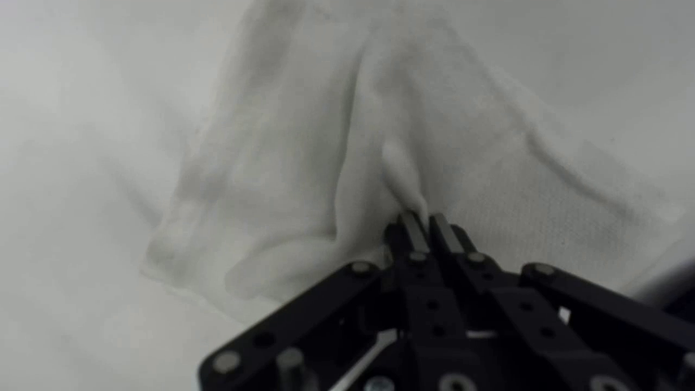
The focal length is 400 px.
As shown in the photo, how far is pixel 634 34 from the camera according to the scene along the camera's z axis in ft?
0.480

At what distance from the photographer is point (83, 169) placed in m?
0.177

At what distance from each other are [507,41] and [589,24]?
0.096ft

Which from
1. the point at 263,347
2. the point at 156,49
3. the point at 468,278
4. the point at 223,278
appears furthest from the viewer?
the point at 223,278

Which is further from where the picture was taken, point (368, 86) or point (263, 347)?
point (368, 86)

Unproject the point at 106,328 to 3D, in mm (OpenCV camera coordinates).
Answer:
(-128, 69, 209)

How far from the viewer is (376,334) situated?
0.125m

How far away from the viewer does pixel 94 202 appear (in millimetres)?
182

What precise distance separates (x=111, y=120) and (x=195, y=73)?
1.71 inches

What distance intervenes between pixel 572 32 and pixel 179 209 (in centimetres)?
17.7

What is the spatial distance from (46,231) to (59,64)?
0.262 ft

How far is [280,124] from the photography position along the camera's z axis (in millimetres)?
170

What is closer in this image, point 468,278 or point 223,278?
point 468,278

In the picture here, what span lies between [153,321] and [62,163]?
8.8cm

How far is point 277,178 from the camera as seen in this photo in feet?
0.576

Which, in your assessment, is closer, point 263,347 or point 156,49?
point 263,347

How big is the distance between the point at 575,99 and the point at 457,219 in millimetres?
66

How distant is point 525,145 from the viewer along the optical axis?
0.539 feet

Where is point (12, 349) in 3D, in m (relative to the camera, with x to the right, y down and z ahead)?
(-0.182, 0.082, 0.216)

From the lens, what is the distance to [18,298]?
0.204 m

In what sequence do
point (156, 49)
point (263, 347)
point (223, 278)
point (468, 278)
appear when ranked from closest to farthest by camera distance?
point (263, 347) < point (468, 278) < point (156, 49) < point (223, 278)

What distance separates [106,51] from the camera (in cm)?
15.7

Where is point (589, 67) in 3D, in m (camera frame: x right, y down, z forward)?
(0.091, -0.049, 0.151)
